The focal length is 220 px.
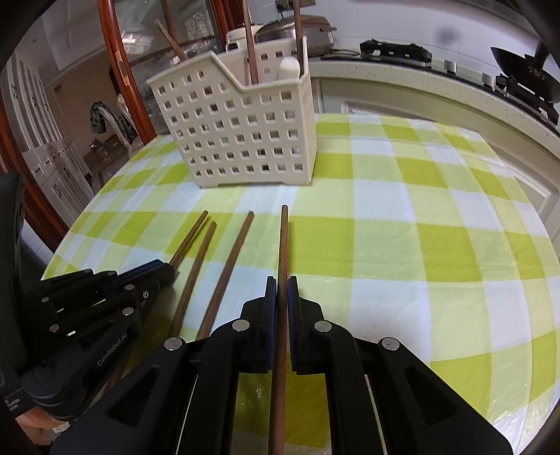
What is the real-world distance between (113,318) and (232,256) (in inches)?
4.11

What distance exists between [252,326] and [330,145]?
0.256 m

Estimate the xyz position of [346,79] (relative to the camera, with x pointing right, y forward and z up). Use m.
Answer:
(0.151, 0.396, 0.355)

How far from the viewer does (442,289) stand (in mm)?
118

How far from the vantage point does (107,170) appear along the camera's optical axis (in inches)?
121.45

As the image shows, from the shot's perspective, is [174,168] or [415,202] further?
[174,168]

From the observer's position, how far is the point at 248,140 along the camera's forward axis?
7.35 inches

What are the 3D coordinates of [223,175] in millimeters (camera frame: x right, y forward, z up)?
(-64, 228, 62)

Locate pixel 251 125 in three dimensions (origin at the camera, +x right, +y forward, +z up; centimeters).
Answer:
(-2.7, 17.4, 9.3)

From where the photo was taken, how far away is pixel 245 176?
0.223m

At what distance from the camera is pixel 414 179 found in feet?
0.654

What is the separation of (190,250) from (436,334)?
20.7cm

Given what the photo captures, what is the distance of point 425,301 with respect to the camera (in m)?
0.117

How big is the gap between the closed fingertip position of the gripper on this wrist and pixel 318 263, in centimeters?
3.8

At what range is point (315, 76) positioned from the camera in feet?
1.403

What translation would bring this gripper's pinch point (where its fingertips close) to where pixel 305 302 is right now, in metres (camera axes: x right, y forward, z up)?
(0.010, -0.031, 0.003)

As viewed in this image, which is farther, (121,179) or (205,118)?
(121,179)

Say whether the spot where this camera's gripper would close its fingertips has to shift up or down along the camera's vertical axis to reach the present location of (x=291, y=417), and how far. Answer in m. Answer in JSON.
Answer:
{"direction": "down", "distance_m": 0.067}

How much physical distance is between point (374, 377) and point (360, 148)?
263mm

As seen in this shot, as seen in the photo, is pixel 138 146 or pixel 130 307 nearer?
pixel 130 307

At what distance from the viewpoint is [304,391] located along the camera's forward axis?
9.8 cm

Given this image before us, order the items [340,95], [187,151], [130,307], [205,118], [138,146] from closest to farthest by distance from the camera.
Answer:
[130,307]
[205,118]
[187,151]
[340,95]
[138,146]

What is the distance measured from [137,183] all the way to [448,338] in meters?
0.459

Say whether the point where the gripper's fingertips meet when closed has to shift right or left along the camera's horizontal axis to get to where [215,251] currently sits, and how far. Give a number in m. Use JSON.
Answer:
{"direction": "left", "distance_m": 0.058}

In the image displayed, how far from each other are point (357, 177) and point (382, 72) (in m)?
0.316

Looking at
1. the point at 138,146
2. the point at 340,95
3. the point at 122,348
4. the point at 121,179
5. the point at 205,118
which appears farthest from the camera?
the point at 138,146

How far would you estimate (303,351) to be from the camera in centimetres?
6.9
